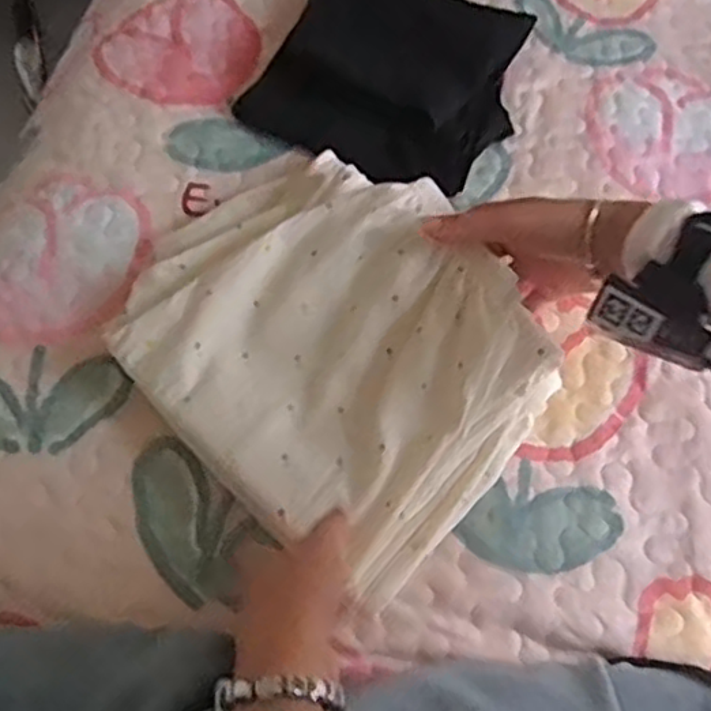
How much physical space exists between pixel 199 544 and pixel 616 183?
1.374 ft

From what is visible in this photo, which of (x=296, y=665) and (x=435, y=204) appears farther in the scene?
(x=435, y=204)

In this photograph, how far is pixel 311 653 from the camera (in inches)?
19.28

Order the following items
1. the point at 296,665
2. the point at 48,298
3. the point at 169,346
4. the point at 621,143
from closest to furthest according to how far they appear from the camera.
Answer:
the point at 296,665 → the point at 169,346 → the point at 48,298 → the point at 621,143

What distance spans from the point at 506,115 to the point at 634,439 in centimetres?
28.7

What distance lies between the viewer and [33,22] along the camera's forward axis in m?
1.295

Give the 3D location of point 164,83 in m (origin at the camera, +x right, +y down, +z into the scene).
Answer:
(-0.159, -0.226, 0.701)

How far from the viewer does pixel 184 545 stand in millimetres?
526

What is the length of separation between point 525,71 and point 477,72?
5.9 cm

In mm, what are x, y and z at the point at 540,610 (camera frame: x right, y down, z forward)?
(112, 156, 501)

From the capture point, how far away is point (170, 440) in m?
0.554

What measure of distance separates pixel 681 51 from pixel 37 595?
2.213 ft

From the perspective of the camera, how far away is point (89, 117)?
687mm

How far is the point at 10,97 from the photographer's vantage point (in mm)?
1559

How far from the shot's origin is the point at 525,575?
1.672ft

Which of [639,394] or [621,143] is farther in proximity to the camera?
[621,143]

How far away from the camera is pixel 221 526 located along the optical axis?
532 millimetres

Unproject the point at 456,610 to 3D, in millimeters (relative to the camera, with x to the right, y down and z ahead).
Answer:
(62, 156, 502)

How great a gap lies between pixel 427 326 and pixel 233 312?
129mm

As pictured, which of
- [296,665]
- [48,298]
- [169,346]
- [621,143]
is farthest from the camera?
[621,143]

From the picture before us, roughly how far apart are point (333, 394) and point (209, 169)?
0.763 ft

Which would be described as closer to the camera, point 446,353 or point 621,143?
point 446,353

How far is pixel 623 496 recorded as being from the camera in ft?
1.784
